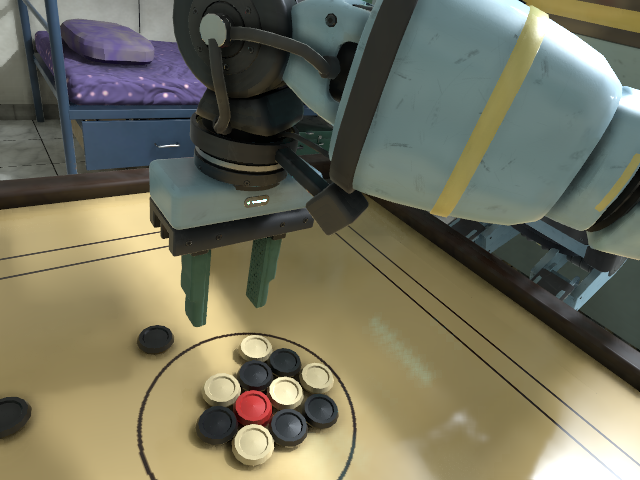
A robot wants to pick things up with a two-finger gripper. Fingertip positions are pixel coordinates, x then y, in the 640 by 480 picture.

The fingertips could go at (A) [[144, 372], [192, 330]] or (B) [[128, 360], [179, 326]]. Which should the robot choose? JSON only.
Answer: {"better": "B", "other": "slips"}

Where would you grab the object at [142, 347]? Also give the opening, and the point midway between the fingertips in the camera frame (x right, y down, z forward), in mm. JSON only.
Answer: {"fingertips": [[123, 345], [186, 339]], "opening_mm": 52, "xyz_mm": [-145, 91, 375]}

